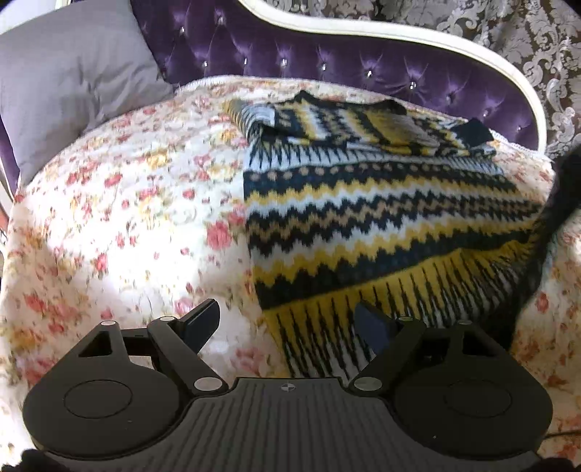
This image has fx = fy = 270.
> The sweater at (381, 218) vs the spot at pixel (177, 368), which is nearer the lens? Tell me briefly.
The spot at pixel (177, 368) is nearer.
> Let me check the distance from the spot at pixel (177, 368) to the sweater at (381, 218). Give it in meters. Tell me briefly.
About 0.205 m, straight-line.
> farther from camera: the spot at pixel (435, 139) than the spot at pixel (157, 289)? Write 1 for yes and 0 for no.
1
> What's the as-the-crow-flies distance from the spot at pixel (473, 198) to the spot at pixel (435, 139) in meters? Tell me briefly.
Close to 0.129 m.
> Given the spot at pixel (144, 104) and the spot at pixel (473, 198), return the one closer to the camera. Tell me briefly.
It's the spot at pixel (473, 198).
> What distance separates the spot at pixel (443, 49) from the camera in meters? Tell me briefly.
I'd say 0.391 m.
